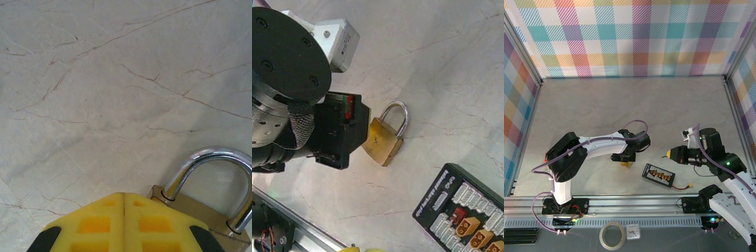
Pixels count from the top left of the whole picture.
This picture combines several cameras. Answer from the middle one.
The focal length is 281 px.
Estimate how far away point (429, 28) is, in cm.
30.2
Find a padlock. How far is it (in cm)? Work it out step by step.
Location: (383, 142)
Opposite edges: (375, 161), (399, 101)
Span in pixels = sqrt((399 - 375)^2 + (161 - 101)^2) = 65 px
Physical span ≈ 7.6 cm
Distance from the camera = focal length * physical span / span in pixels = 281 * 7.6 / 65 = 32.9 cm
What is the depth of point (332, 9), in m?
0.437
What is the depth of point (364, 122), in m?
0.289
